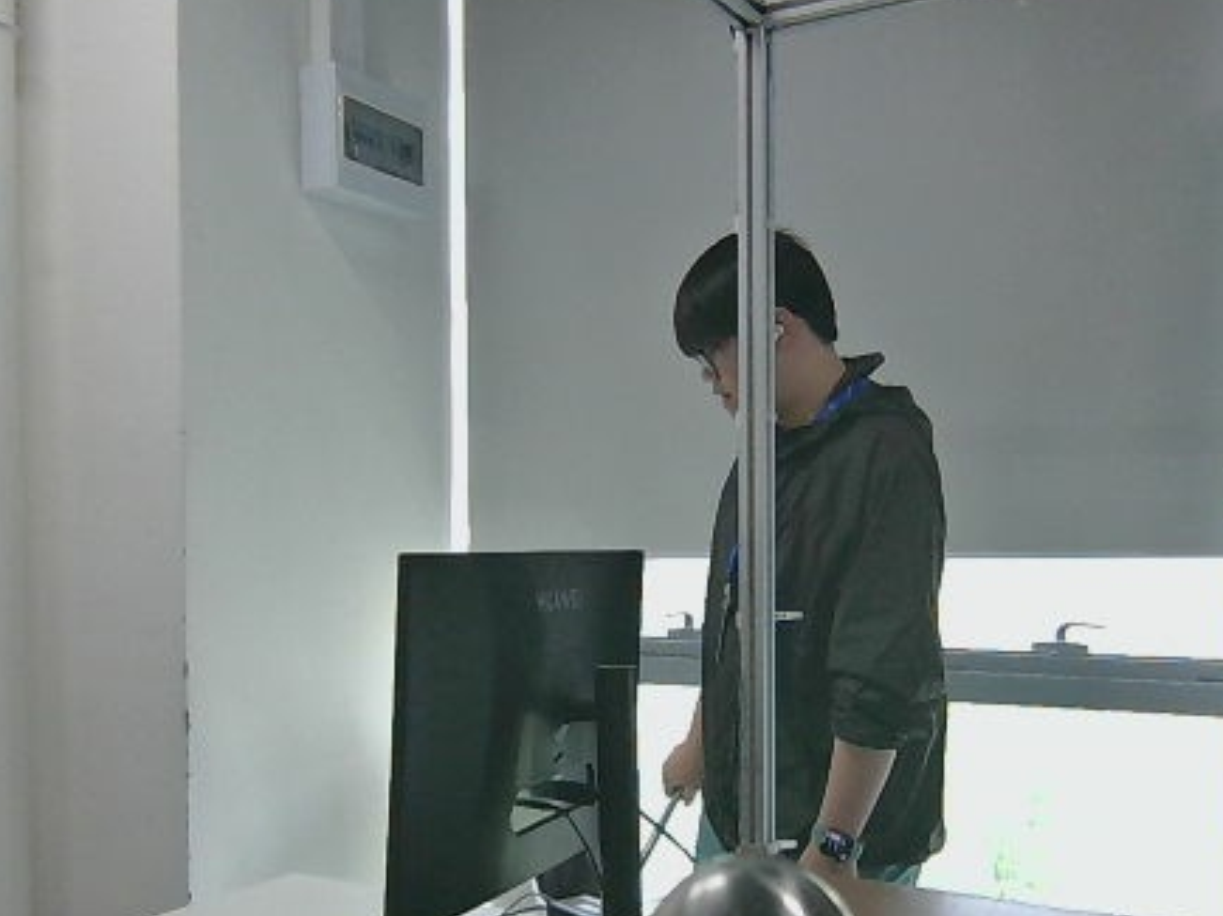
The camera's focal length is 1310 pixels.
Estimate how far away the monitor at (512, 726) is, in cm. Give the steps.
Actual span ~ 31.7 cm
Edges: (511, 890), (514, 554)
Apparent span = sqrt((514 - 511)**2 + (890 - 554)**2) = 336 px
Depth = focal length * actual span / apparent span = 1310 * 31.7 / 336 = 123.6 cm
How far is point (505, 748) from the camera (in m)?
1.210
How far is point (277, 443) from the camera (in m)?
2.482
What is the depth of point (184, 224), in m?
2.272
